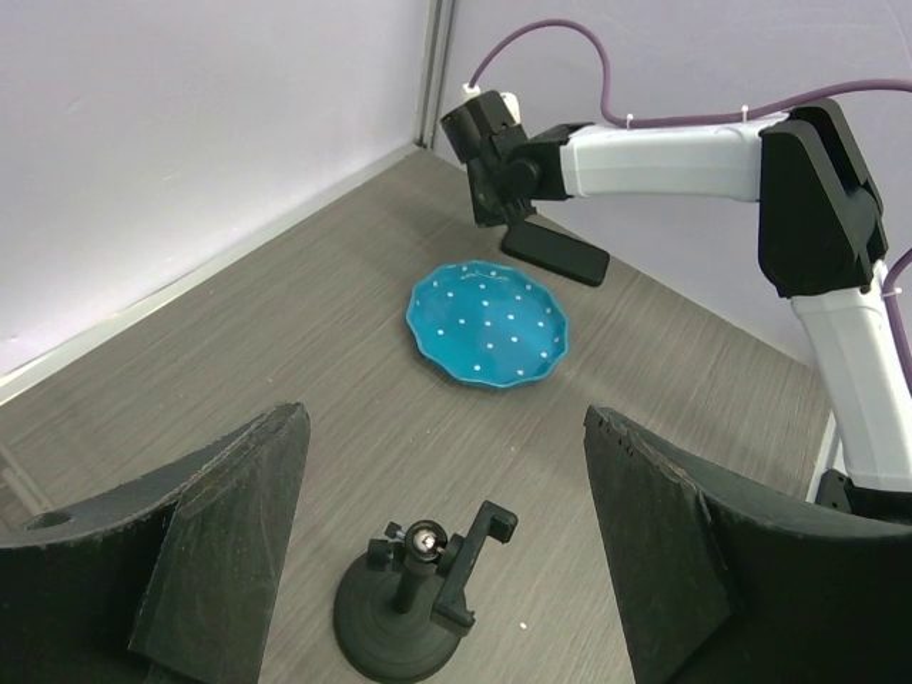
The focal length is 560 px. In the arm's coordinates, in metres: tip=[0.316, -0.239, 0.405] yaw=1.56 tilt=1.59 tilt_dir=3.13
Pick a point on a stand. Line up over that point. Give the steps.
Stand: at (403, 619)
Going straight down, the gripper lands at: (383, 683)
Error right in the picture ≈ 0.013 m
Error up in the picture ≈ 0.044 m
Picture right, in the arm's axes = (cos(yaw), sin(yaw)) = (cos(1.56), sin(1.56)) = (0.011, 1.000)
Picture up, in the arm's axes = (-sin(yaw), cos(yaw)) = (-1.000, 0.011)
Move = error right * picture right + error up * picture up = 0.013 * (0.011, 1.000) + 0.044 * (-1.000, 0.011) = (-0.044, 0.013) m
Target = tip + move = (0.316, -0.239) + (-0.044, 0.013) = (0.272, -0.226) m
Length of the move = sqrt((-0.044)^2 + 0.013^2) = 0.046 m
Already lined up (within 0.02 m)? 0.046 >= 0.02, so no
